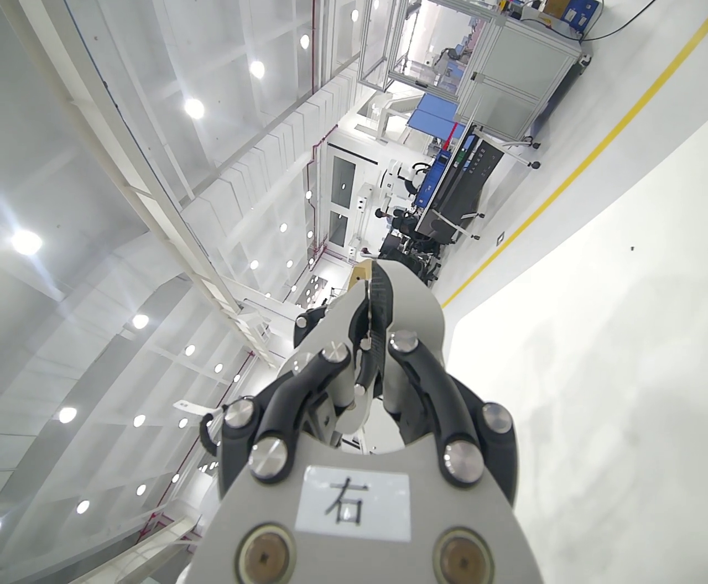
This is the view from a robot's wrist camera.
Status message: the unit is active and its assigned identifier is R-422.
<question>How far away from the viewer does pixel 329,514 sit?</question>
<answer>5.7 centimeters from the camera.</answer>
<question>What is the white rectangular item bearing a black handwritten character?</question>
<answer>A label</answer>
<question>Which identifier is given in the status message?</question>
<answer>R-422</answer>
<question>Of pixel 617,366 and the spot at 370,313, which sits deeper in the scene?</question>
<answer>Pixel 617,366 is further.</answer>
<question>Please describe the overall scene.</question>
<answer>A grey and black mechanical gripper occupies the foreground of a tilted view of a large, bright indoor facility. Many round lights shine from the white ceiling, while equipment, chairs and workstations stand in the background. A yellow line runs along the pale floor beside a broad white surface.</answer>
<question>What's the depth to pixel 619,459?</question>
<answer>Pixel 619,459 sits about 20.9 centimeters away.</answer>
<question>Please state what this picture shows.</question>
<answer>The picture shows a robotic gripper in the foreground, viewed from its wrist, within a bright white industrial or laboratory space.</answer>
